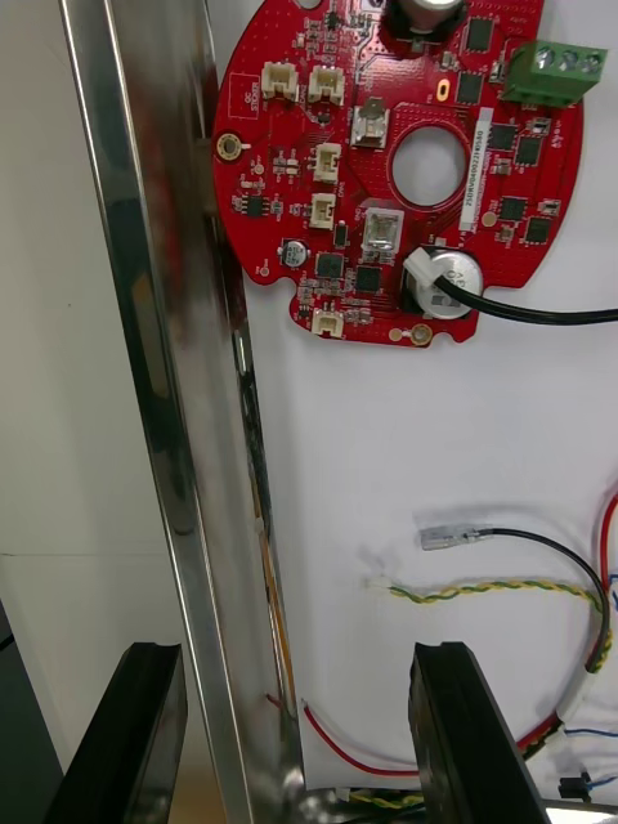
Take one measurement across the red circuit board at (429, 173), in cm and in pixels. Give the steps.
Actual span ≈ 8.9 cm
Opposite edges: (214, 173), (576, 173)
Span in the image = 576 − 214 = 362 px
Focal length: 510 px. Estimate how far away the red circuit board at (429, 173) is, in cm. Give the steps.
Depth = focal length × actual span ÷ span in the image = 510 × 8.9 ÷ 362 = 12.5 cm
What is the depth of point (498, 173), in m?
0.12
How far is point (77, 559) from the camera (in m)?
0.19
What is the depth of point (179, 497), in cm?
13.8
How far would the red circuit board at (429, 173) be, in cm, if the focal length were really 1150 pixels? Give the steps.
Depth = focal length × actual span ÷ span in the image = 1150 × 8.9 ÷ 362 = 28.3 cm
